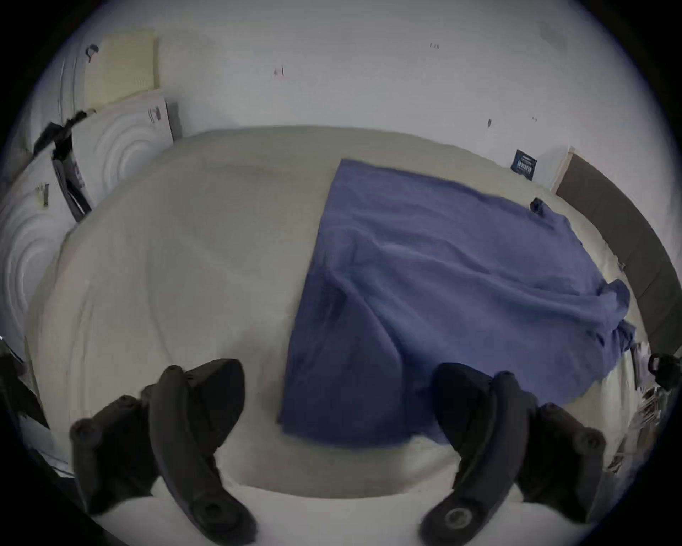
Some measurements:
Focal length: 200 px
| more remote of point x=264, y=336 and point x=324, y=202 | point x=324, y=202 |
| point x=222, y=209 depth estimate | 21.7 cm |
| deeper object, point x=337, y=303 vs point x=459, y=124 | point x=459, y=124 |
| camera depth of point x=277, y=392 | 10.6 cm |
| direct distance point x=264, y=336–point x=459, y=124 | 106.6 cm |
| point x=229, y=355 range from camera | 11.5 cm |
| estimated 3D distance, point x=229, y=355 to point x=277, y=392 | 4.2 cm |
